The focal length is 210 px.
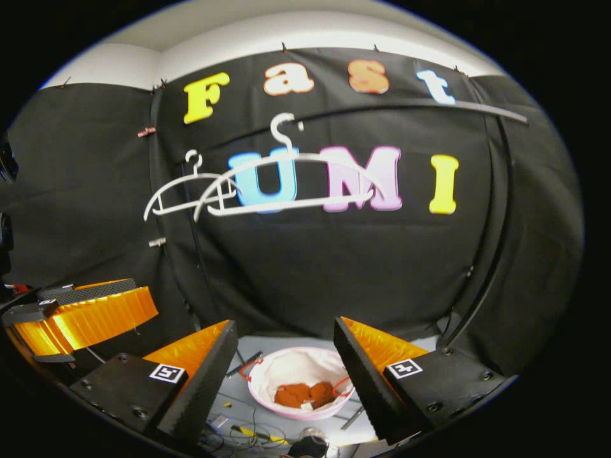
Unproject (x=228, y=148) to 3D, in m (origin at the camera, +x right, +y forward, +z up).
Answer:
(-0.344, 0.818, 0.425)

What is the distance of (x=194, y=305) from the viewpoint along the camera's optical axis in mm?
1115

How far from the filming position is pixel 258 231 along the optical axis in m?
0.956

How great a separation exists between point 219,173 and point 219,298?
0.875 metres

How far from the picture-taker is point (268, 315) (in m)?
1.203

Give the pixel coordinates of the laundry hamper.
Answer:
(261, 391)

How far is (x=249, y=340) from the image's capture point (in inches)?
51.37

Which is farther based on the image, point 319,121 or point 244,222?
point 244,222

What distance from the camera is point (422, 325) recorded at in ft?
3.627

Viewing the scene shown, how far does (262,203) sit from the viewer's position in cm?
89.6

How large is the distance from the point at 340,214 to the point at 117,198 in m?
1.061

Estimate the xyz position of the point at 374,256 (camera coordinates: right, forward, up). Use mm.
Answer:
(334, 931, -147)

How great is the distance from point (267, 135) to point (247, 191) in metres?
0.308

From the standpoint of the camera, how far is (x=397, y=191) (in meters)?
0.816

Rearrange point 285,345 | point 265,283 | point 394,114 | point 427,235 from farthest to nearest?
point 285,345
point 265,283
point 427,235
point 394,114

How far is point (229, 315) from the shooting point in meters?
1.210

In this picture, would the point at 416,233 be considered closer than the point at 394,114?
No

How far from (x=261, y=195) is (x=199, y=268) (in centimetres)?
62.6
